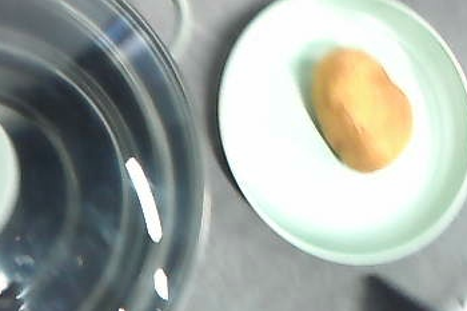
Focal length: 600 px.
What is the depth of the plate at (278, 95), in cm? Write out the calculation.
Actual span ≈ 20.8 cm
Opposite edges: (276, 0), (419, 249)
Span in the image = √((419 − 276)² + (249 − 0)²) = 287 px
Distance from the camera = focal length × actual span ÷ span in the image = 600 × 20.8 ÷ 287 = 43.5 cm
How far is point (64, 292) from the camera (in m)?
0.358
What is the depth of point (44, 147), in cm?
37.1
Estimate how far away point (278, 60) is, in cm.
45.9
